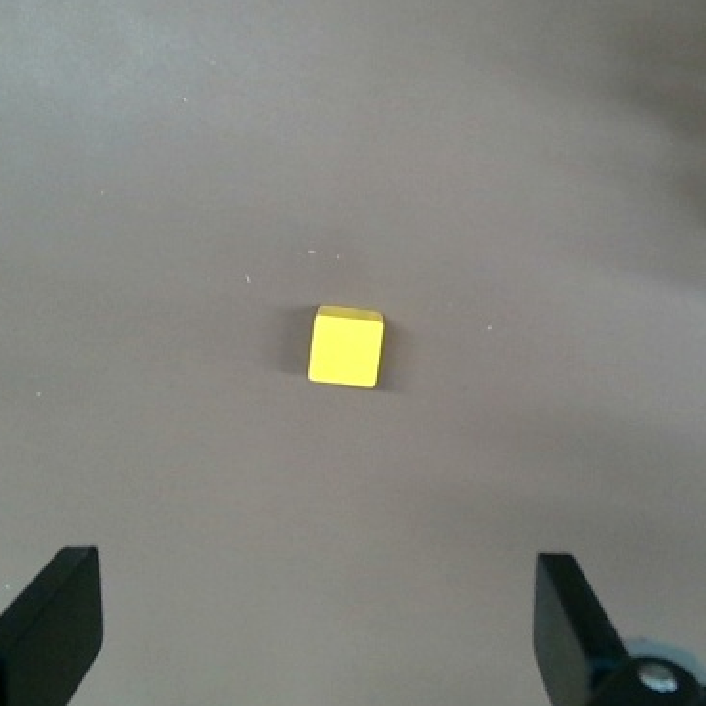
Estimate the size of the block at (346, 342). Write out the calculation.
Actual size: about 5.6 cm
Edge pixels: (342, 384), (350, 308)
Size in the image = sqrt((350 - 342)^2 + (384 - 308)^2) = 76 px
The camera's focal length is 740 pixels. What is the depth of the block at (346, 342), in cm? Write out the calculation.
Depth = focal length * actual size / size in the image = 740 * 5.6 / 76 = 54.5 cm
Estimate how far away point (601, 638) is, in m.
0.115
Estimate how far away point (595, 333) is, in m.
0.584
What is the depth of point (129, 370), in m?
0.589
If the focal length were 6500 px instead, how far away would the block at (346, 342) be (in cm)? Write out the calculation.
Depth = focal length * actual size / size in the image = 6500 * 5.6 / 76 = 478.9 cm
